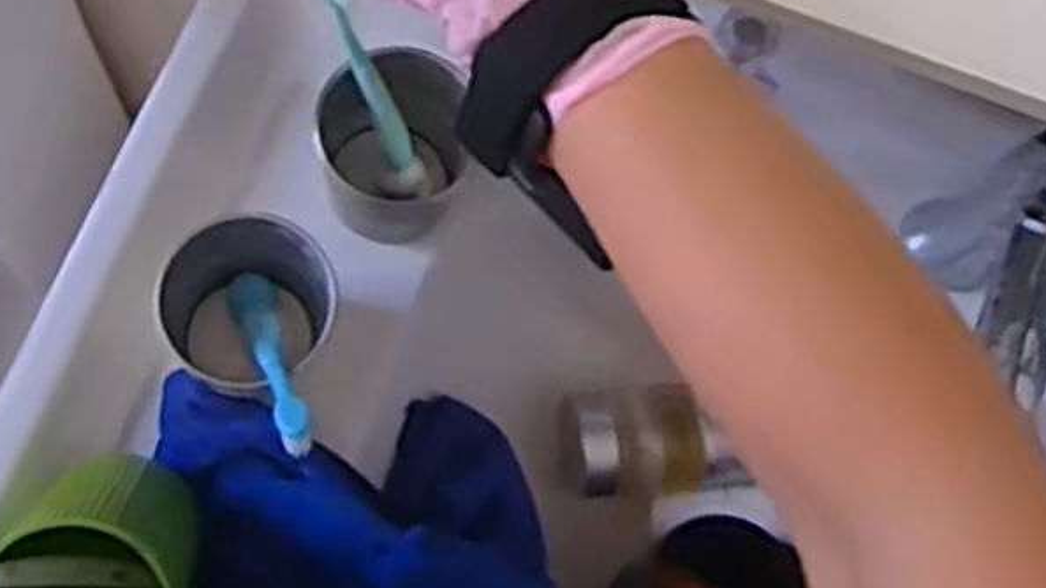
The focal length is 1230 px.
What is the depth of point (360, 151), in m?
0.562
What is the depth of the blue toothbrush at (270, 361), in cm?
54.4
